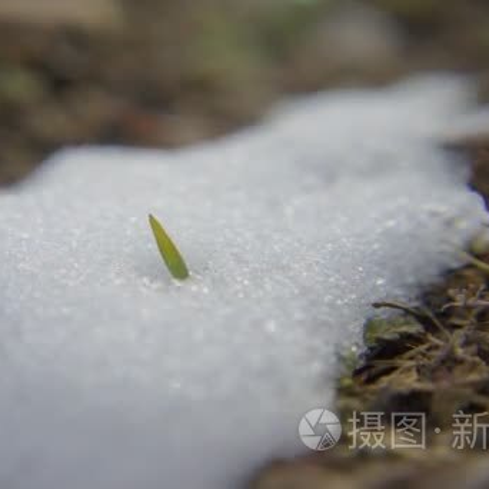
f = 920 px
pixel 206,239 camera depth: 0.18m
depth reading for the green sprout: 0.17m
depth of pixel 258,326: 0.16m
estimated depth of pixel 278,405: 0.15m
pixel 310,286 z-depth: 0.17m
